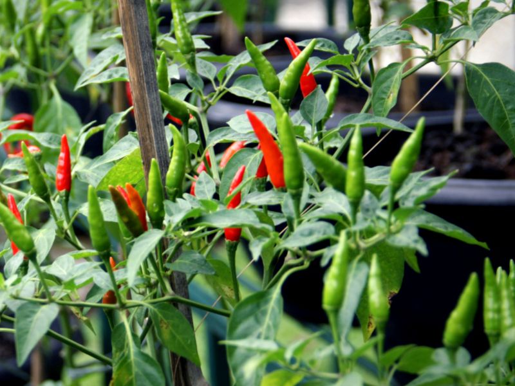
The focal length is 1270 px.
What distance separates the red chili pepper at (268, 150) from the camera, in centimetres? Looks like 76.9 cm.
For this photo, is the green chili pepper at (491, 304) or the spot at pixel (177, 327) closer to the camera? I'd say the green chili pepper at (491, 304).
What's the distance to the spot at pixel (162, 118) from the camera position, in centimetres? Its depth is about 82.3 cm.
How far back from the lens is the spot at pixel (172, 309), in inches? It's roughly 30.9 in from the lens.
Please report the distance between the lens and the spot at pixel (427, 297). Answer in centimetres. 113.6 cm from the camera.
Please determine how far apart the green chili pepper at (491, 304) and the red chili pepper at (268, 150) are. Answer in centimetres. Estimated: 16.8 cm.
